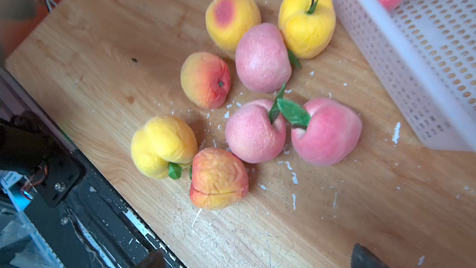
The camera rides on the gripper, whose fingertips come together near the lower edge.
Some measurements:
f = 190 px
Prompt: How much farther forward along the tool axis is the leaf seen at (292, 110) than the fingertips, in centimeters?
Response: 15.0 centimeters

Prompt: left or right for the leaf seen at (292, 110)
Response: right

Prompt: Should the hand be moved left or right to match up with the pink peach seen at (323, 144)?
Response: right

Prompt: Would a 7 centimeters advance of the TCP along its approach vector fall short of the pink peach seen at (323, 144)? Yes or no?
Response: yes

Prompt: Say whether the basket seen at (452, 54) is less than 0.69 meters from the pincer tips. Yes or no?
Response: yes

